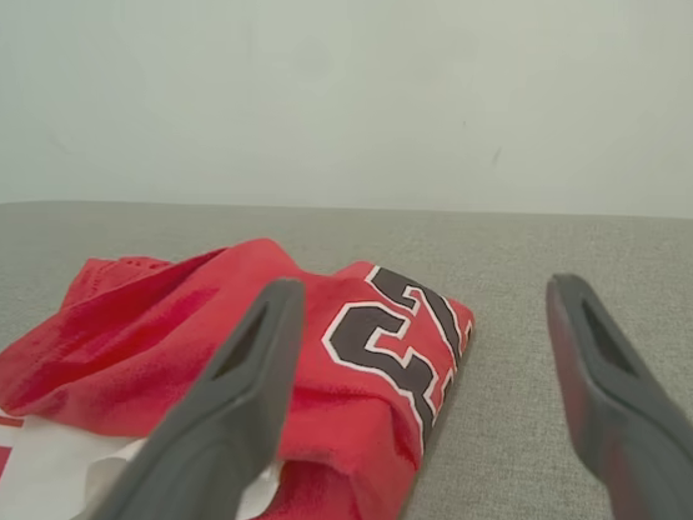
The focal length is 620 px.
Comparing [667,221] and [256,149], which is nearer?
[667,221]

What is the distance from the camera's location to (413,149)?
68.5 cm

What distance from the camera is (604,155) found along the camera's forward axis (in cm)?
60.2

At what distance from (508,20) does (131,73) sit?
18.22 inches

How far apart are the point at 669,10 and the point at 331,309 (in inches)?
18.48

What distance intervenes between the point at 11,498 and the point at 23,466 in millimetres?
13

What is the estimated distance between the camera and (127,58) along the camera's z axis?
78.9 centimetres

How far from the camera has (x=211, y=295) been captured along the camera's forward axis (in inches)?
11.75

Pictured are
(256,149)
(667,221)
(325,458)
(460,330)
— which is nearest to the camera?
(325,458)

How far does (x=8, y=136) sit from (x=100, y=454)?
788mm

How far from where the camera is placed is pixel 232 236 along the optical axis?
51.1 centimetres

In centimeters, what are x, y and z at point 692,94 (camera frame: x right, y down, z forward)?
(33.0, -16.1, 54.5)

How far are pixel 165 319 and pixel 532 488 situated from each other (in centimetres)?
18.0

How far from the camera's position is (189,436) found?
0.259 ft

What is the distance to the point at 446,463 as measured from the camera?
10.11 inches

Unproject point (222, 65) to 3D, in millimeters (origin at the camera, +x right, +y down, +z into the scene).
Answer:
(-138, -223, 739)

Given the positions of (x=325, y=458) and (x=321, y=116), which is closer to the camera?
(x=325, y=458)

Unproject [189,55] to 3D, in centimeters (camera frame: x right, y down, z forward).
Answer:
(-17.8, -23.7, 75.2)

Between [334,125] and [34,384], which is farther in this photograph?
[334,125]

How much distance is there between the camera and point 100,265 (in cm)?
35.3

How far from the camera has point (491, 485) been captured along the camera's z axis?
0.243m

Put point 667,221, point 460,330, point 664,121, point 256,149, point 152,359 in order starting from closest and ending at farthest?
point 152,359 < point 460,330 < point 667,221 < point 664,121 < point 256,149

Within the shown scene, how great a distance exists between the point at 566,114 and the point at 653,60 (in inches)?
3.76
